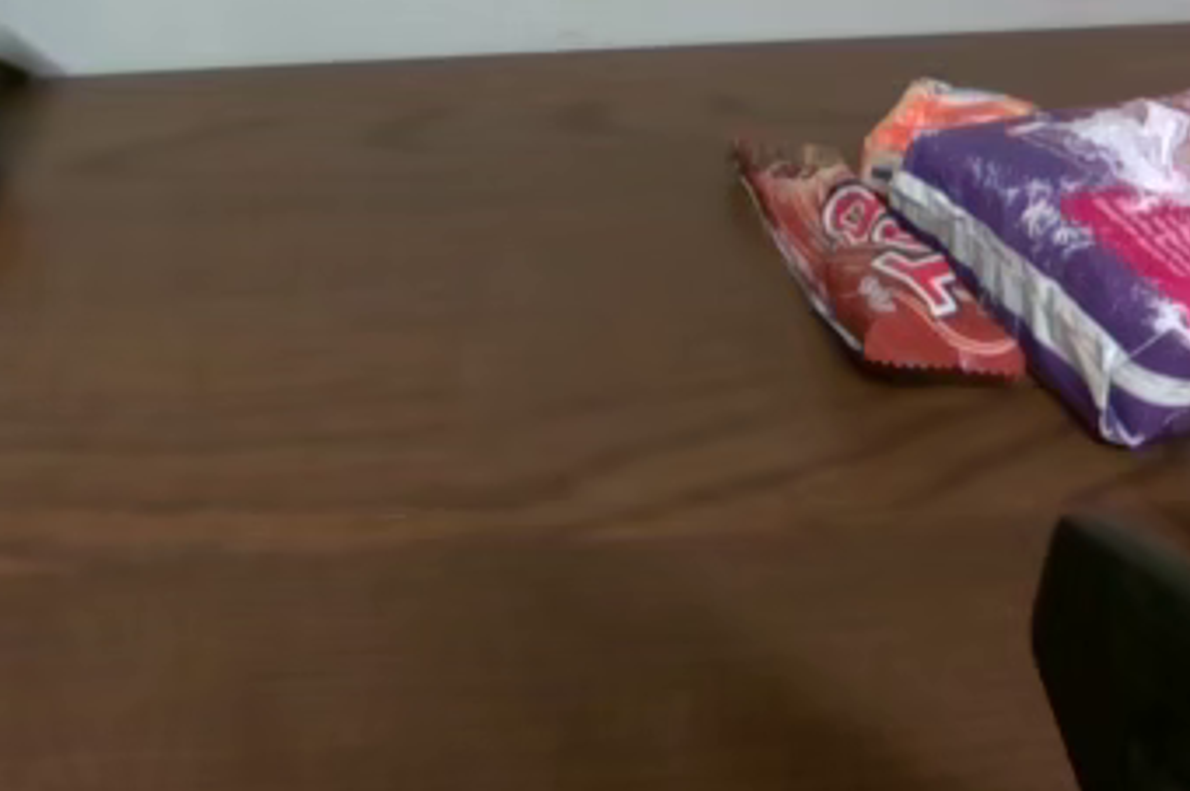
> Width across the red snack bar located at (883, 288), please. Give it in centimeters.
4.0
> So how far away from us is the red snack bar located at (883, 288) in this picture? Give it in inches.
14.6
